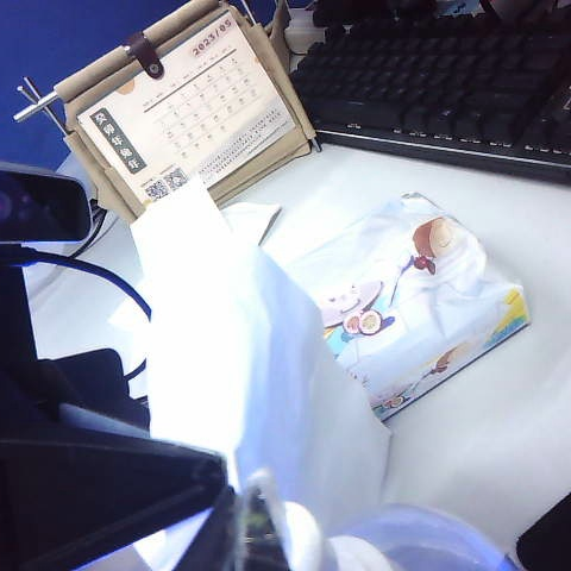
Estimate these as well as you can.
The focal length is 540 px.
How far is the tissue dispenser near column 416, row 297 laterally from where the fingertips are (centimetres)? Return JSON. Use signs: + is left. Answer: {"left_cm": -6.7}
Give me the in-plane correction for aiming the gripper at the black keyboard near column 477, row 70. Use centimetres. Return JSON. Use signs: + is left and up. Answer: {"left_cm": -14.0, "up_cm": 0.5}
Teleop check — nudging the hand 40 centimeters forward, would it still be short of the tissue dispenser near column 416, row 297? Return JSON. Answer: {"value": false}
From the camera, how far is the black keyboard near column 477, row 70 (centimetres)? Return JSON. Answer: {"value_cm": 40.8}
